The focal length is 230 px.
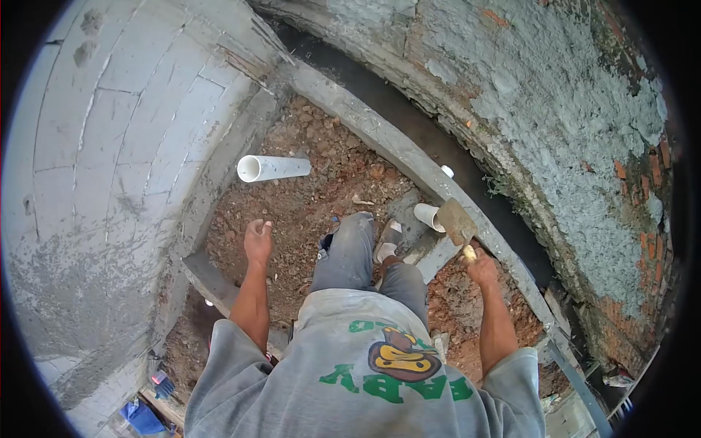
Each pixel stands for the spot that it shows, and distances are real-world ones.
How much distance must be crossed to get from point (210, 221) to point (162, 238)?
371 mm

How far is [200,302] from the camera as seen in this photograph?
5.936 ft

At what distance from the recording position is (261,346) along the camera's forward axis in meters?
0.33

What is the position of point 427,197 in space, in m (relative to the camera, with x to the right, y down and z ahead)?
(0.437, -0.083, 1.128)

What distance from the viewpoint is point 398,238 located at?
1180 millimetres

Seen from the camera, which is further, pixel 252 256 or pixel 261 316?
pixel 252 256

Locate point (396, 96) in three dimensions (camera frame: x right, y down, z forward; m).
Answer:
(0.357, -0.806, 1.376)

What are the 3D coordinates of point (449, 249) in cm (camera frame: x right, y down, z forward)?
(50.5, 17.6, 99.7)

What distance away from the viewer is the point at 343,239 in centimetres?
59.8

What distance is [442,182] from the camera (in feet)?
3.09

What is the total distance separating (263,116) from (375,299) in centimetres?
98.1

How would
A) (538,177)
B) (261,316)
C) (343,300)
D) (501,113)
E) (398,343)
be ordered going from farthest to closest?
(538,177) → (501,113) → (343,300) → (261,316) → (398,343)

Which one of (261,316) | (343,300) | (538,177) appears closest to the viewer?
(261,316)

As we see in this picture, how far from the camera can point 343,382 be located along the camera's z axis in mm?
190

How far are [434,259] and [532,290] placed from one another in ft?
2.47

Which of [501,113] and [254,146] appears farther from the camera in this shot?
[254,146]

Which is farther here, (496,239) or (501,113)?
(496,239)

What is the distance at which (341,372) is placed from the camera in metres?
0.21

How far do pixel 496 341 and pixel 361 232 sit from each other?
1.480ft

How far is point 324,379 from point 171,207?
129.5 cm

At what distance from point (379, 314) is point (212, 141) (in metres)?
1.10

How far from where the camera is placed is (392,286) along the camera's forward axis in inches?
25.61

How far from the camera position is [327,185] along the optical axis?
4.091ft
